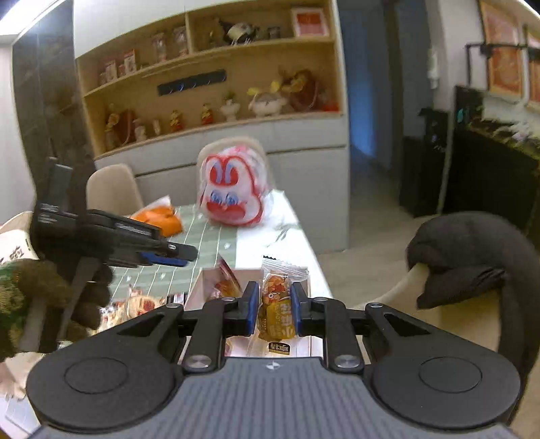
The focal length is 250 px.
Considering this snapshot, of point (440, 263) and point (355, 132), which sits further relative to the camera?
point (355, 132)

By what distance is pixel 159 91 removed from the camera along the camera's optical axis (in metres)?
1.455

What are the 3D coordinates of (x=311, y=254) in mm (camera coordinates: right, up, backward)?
(83, -58, -553)

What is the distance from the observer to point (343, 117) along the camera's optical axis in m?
1.359

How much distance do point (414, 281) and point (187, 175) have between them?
1364 mm

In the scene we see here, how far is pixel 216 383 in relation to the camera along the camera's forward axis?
0.049 meters

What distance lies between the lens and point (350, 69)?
2617 mm

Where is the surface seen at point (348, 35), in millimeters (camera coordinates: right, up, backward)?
(931, 2387, -2350)

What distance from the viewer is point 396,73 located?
7.812 feet

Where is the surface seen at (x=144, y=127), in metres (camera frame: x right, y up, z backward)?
(-0.875, 0.680, -1.447)

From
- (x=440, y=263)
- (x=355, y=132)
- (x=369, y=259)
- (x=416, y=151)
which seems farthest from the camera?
(x=355, y=132)

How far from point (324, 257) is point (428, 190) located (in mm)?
1211

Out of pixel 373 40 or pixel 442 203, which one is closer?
pixel 442 203

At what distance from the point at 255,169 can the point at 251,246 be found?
0.652 feet

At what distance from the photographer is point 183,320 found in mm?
81

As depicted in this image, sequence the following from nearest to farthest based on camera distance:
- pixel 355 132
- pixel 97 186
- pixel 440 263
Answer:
pixel 440 263, pixel 97 186, pixel 355 132

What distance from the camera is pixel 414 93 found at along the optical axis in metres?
2.207

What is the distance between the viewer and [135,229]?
210 mm

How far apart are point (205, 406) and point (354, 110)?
3.627 m

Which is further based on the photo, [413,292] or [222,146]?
[222,146]

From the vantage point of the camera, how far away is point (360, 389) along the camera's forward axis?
0.046 meters

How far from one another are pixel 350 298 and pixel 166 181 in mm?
1367

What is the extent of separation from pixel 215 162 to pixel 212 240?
209 millimetres
